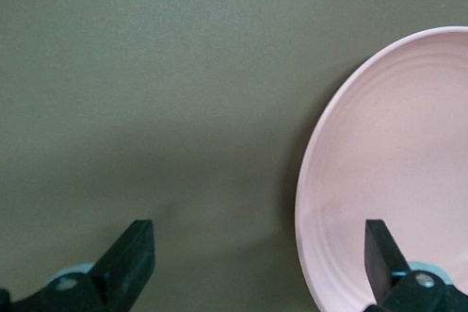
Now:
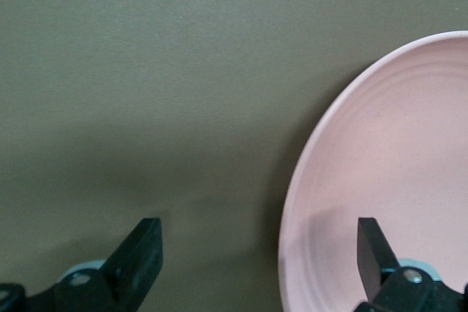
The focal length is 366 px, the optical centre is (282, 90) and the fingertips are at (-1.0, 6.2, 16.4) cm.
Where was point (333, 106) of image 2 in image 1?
[334, 99]
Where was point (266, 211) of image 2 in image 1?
[283, 192]
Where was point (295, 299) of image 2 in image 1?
[313, 268]
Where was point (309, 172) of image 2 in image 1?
[317, 157]
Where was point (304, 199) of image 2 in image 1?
[314, 182]
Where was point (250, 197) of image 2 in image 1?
[268, 178]
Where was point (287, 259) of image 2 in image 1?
[303, 231]
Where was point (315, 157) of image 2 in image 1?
[322, 143]
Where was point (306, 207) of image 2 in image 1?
[317, 187]
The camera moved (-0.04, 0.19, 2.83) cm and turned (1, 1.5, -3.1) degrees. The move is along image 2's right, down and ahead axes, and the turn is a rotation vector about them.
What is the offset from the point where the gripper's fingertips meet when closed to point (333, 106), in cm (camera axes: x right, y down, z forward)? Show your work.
Same point in image 1: (334, 99)
Lens distortion: small
Corrected for the turn = (334, 99) rotated by (-1, -1.5, 3.1) degrees = (324, 108)
Shift in x = 324 - 333 = -9 px, too small to triangulate
Depth by eye ≈ 15.6 cm
Right of the camera = (x - centre x) * depth / focal length = (333 - 282) * 15.6 / 366 = 2.2 cm
Down from the camera = (y - centre y) * depth / focal length = (106 - 90) * 15.6 / 366 = 0.7 cm
Offset = (right, down, depth) - fingertips = (2.2, 0.7, 15.6) - (-1.0, 6.2, 16.4) = (3.2, -5.5, -0.8) cm
If I closed now, would that point be between the fingertips? no
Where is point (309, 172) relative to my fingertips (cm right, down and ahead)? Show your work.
Same point in image 1: (317, 157)
Lens distortion: small
Corrected for the turn = (317, 157) rotated by (-1, -1.5, 3.1) degrees = (304, 165)
Shift in y = 165 - 172 = -7 px, too small to triangulate
Depth by eye ≈ 16.6 cm
Right of the camera = (x - centre x) * depth / focal length = (309 - 282) * 16.6 / 366 = 1.2 cm
Down from the camera = (y - centre y) * depth / focal length = (172 - 90) * 16.6 / 366 = 3.7 cm
Offset = (right, down, depth) - fingertips = (1.2, 3.7, 16.6) - (-1.0, 6.2, 16.4) = (2.2, -2.5, 0.2) cm
If I closed now, would that point be between the fingertips? no
